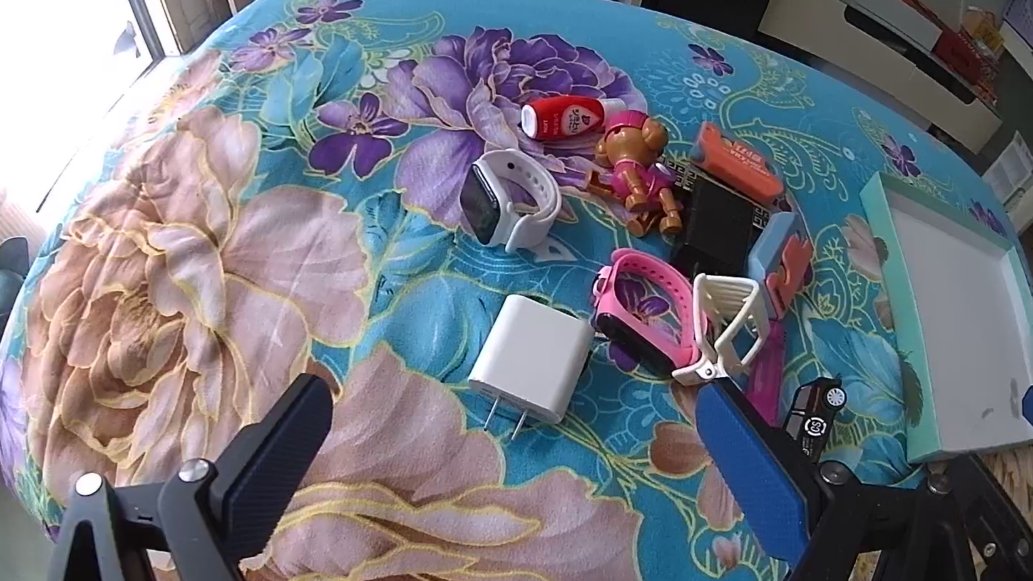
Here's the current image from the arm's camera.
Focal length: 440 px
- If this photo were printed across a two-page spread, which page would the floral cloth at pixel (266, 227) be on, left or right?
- left
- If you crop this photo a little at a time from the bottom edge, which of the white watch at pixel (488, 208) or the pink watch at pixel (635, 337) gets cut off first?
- the pink watch
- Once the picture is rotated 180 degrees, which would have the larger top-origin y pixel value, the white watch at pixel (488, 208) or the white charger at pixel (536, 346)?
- the white watch
